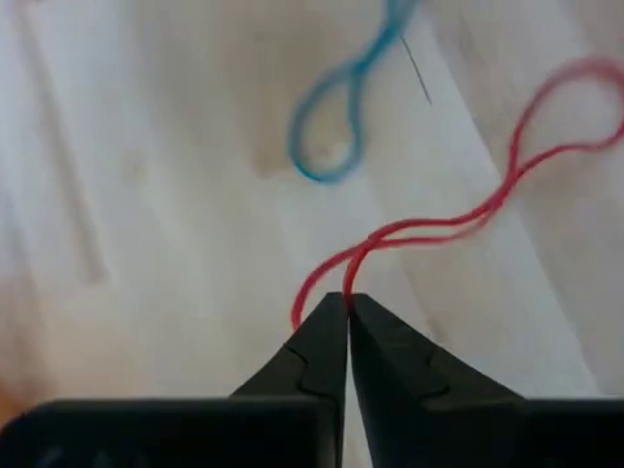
| the surface at (x=554, y=105) depth estimate | 6.1 inches |
| depth reading for the surface at (x=476, y=48) | 6.5 inches |
| the surface at (x=228, y=191) vs the surface at (x=602, y=178) farther | the surface at (x=228, y=191) |
| depth reading for the surface at (x=542, y=213) | 6.1 inches |
| the surface at (x=182, y=395) z distance from camera | 7.3 inches |
| true distance the surface at (x=182, y=395) to the surface at (x=602, y=178) | 7.4 inches |
